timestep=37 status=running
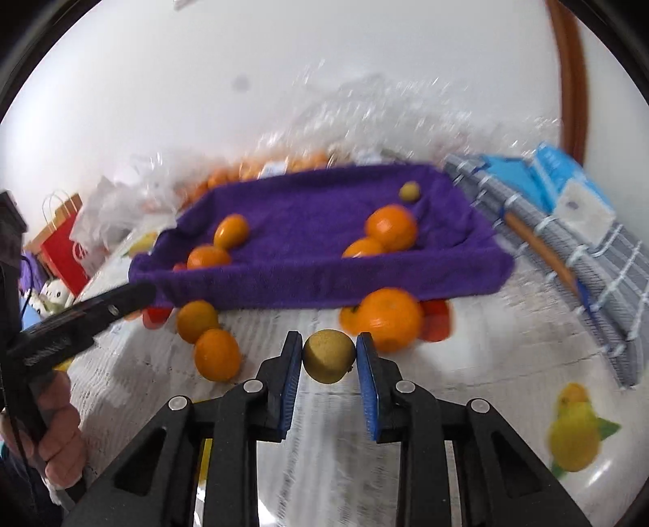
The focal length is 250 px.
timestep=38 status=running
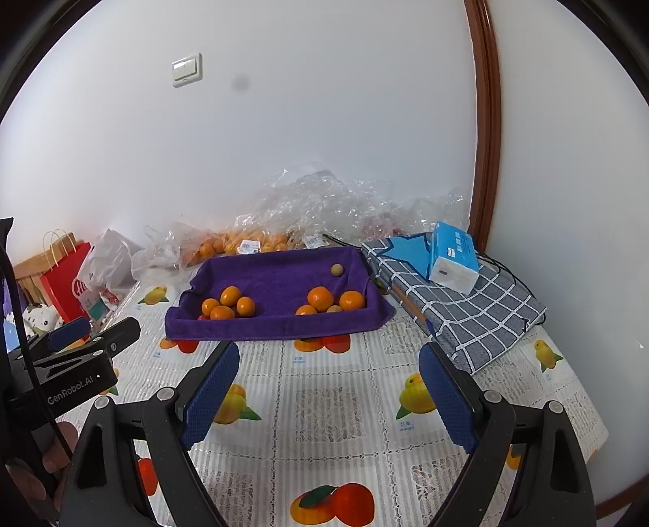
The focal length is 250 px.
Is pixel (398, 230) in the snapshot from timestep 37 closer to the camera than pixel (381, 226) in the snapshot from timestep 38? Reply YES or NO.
YES

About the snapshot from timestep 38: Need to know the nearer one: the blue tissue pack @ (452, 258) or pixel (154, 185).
the blue tissue pack @ (452, 258)

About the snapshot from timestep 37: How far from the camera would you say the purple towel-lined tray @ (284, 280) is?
17.5 cm

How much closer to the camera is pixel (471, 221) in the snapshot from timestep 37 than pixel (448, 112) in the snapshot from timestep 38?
32.2 cm

